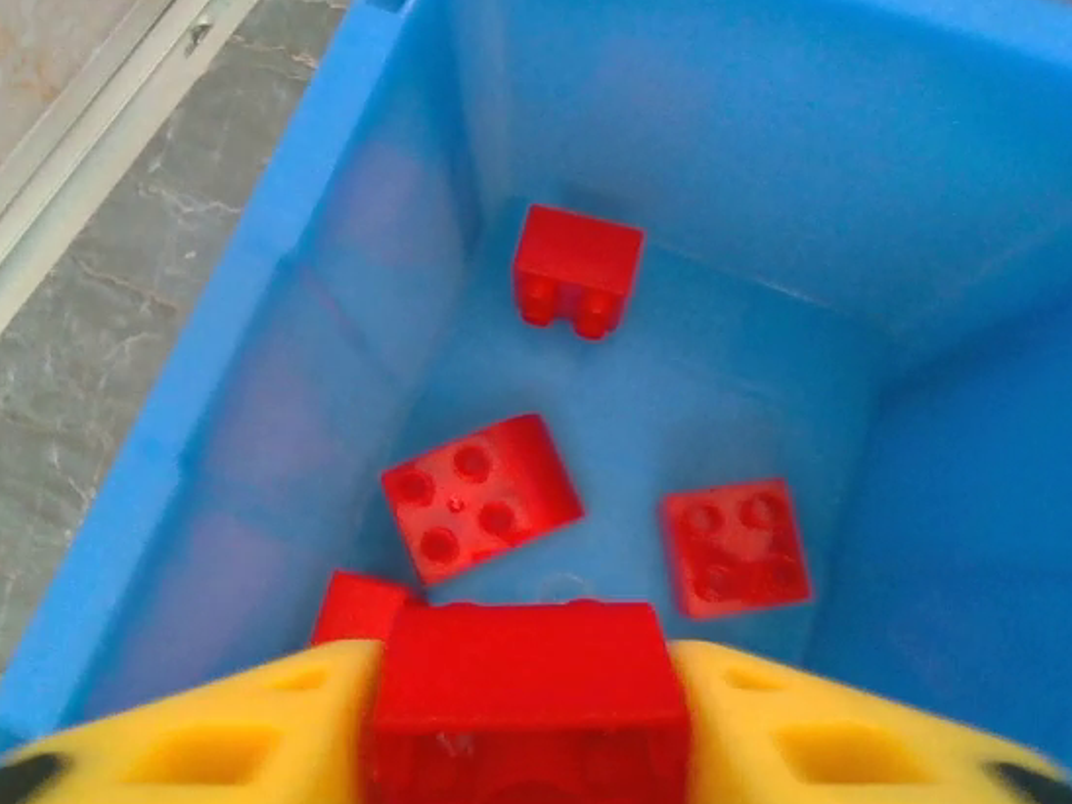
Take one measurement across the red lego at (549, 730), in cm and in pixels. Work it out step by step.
True size ~ 3.1 cm
Endpoints: (372, 730), (687, 730)
Size in pixels = 687 - 372 = 315 px
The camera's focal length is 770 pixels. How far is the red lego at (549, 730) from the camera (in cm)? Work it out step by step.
Distance = focal length * true size / size in pixels = 770 * 3.1 / 315 = 7.6 cm
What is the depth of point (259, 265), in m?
0.121
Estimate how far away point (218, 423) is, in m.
0.121
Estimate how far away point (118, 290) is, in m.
0.240
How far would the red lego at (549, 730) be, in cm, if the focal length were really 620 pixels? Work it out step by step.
Distance = focal length * true size / size in pixels = 620 * 3.1 / 315 = 6.1 cm
